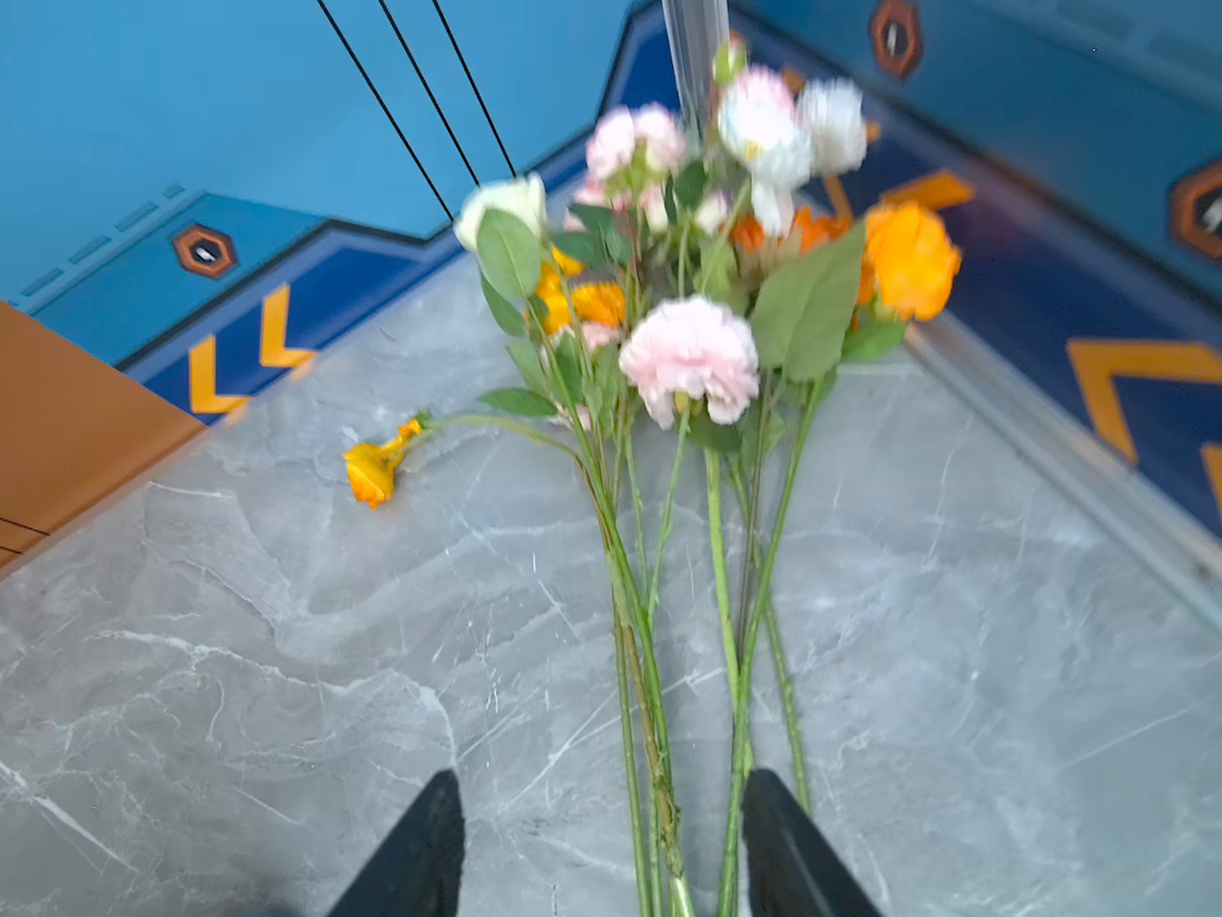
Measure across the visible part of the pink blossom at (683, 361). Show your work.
True size ≈ 7.7 cm
Edges: (620, 366), (756, 356)
Size in pixels = sqrt((756 - 620)^2 + (366 - 356)^2) = 136 px
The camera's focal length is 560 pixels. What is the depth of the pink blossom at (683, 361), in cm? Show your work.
Distance from the camera = focal length * true size / size in pixels = 560 * 7.7 / 136 = 31.7 cm
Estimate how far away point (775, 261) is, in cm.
33.7
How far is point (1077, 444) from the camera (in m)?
0.353
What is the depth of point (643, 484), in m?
0.380
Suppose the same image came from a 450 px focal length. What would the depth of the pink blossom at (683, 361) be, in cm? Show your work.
Distance from the camera = focal length * true size / size in pixels = 450 * 7.7 / 136 = 25.5 cm
